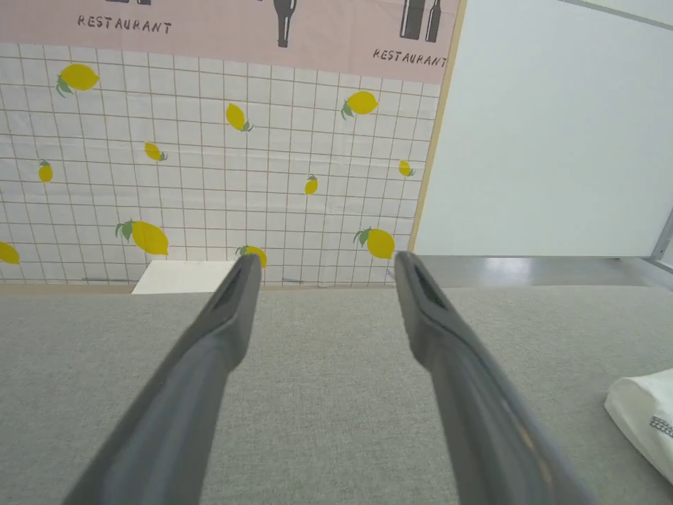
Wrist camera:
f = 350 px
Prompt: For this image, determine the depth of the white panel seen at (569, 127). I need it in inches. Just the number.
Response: 45.0

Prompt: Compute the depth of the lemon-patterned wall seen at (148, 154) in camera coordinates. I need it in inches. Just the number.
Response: 29.1

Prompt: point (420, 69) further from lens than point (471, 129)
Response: no

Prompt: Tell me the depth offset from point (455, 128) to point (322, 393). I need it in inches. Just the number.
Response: -31.5

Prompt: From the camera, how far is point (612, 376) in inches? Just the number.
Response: 12.8

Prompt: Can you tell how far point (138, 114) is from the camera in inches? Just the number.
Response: 27.6

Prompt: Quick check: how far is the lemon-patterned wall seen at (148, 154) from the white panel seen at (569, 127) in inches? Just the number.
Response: 49.8

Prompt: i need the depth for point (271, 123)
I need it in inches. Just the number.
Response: 30.2

